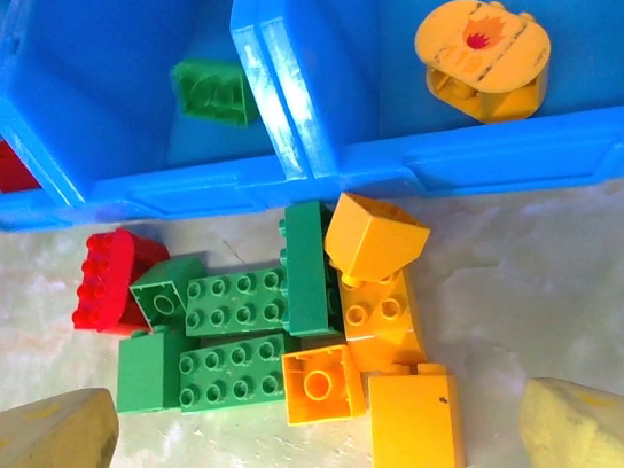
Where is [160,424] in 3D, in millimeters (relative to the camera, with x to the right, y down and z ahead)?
(-88, 110, 256)

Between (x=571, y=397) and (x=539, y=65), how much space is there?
15.8 centimetres

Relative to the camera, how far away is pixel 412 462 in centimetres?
17.0

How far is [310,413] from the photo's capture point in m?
0.201

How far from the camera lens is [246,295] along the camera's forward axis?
0.235m

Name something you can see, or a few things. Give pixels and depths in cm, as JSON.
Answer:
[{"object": "table", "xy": [535, 266], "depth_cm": 20.0}, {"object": "loose legos", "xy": [239, 340], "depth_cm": 24.4}]

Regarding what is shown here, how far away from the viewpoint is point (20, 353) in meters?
0.322

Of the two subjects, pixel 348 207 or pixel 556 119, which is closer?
pixel 556 119

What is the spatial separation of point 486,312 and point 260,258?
12.5 cm

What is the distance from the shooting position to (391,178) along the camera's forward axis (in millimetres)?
188

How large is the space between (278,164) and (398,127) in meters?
0.079

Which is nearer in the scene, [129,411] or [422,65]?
[129,411]

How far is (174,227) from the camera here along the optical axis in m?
0.294

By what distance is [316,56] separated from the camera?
0.174 meters

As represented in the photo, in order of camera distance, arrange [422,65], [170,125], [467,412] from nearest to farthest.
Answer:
[467,412] → [422,65] → [170,125]

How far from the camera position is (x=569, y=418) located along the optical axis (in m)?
0.077

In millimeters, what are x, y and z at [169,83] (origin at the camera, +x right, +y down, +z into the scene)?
(-103, -109, 319)
